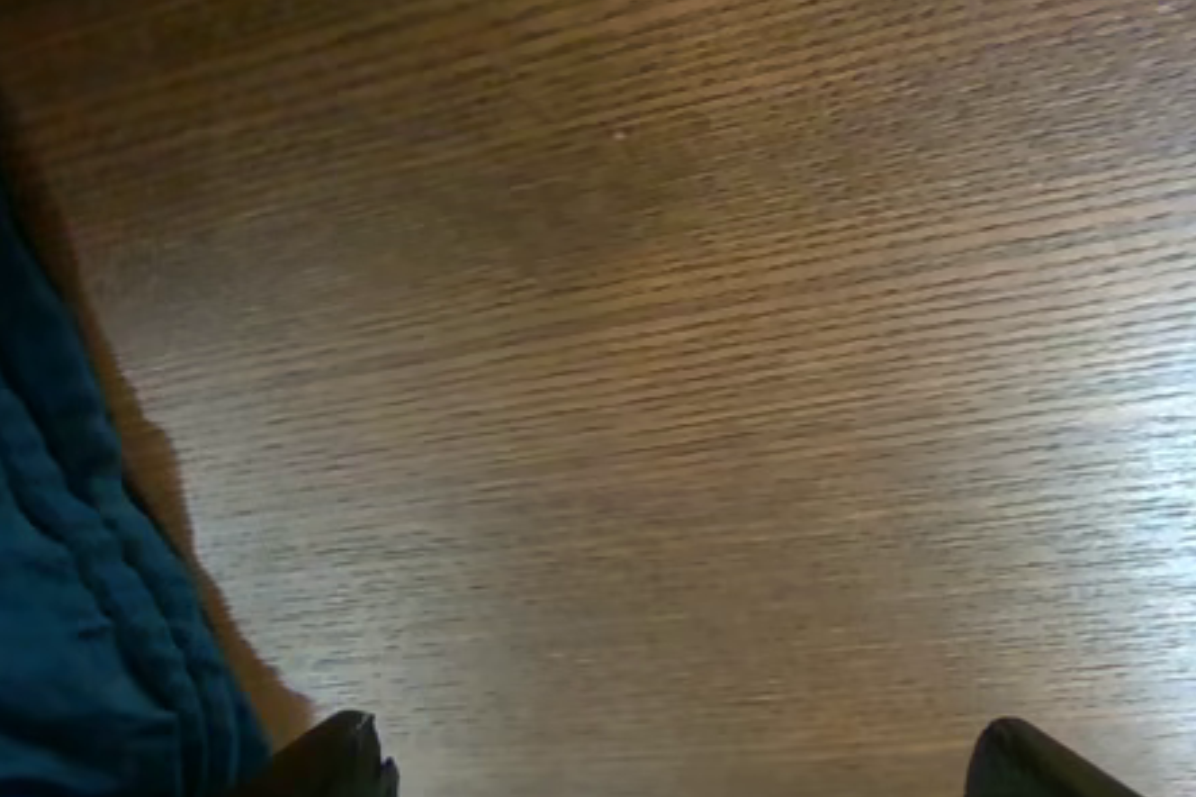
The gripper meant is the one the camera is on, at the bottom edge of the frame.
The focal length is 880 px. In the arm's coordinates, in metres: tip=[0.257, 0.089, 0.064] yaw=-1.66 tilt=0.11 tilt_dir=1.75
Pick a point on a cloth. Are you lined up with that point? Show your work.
Cloth: at (39, 722)
Spot straight below the gripper: (721, 446)
Error right in the image ≈ -0.166 m
Error up in the image ≈ -0.083 m
Image right, in the arm's axes = (cos(yaw), sin(yaw)) = (cos(-1.66), sin(-1.66)) = (-0.089, -0.996)
Image up, in the arm's axes = (-sin(yaw), cos(yaw)) = (0.996, -0.089)
Move = error right · image right + error up · image up = -0.166 · (-0.089, -0.996) + (-0.083) · (0.996, -0.089) = (-0.068, 0.173) m
Target = tip + move = (0.257, 0.089) + (-0.068, 0.173) = (0.189, 0.262) m
Distance to move = √((-0.068)² + 0.173²) = 0.186 m
Lined up (within 0.02 m)? 0.186 ≥ 0.02, so no
